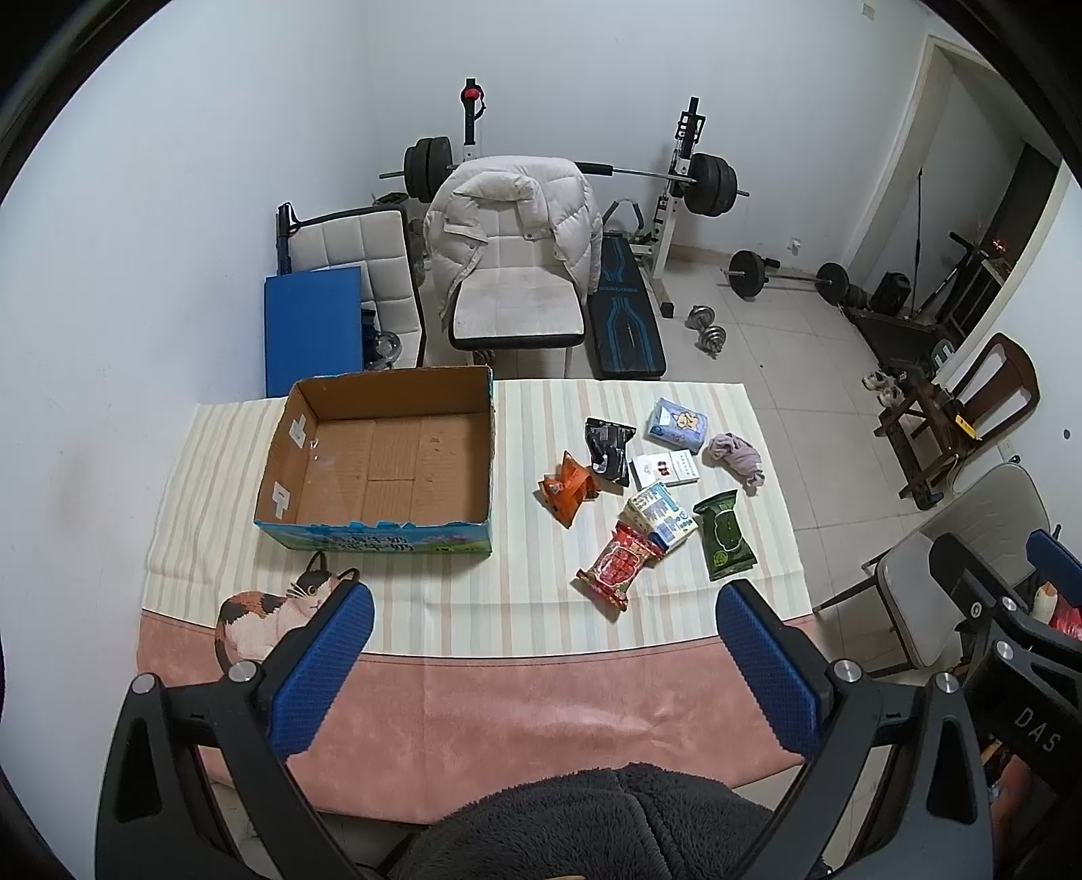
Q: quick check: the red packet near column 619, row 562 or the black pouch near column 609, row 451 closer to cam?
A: The red packet.
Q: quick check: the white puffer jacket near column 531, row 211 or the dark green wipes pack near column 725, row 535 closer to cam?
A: The dark green wipes pack.
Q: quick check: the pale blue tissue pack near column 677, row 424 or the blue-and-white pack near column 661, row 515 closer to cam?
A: The blue-and-white pack.
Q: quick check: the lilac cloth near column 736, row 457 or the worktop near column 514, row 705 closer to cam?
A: The worktop.
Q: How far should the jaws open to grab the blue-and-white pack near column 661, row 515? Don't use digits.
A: Nine centimetres.
